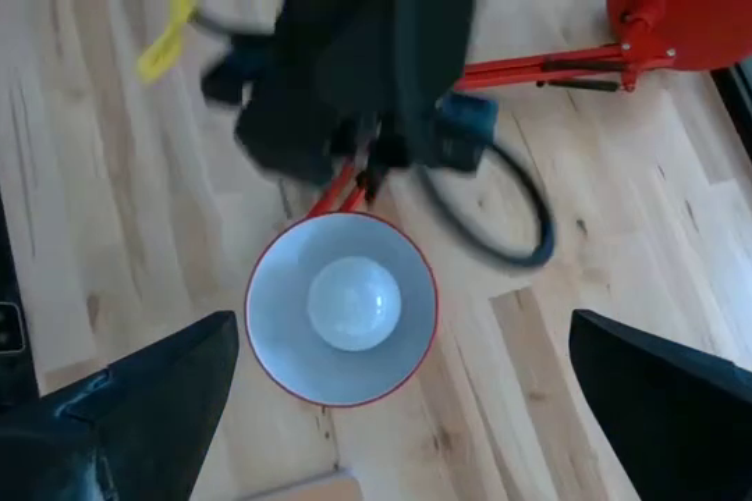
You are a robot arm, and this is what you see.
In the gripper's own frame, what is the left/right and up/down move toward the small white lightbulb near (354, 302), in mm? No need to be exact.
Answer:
16 to the left; 75 down
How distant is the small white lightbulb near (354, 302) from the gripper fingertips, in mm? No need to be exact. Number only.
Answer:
179
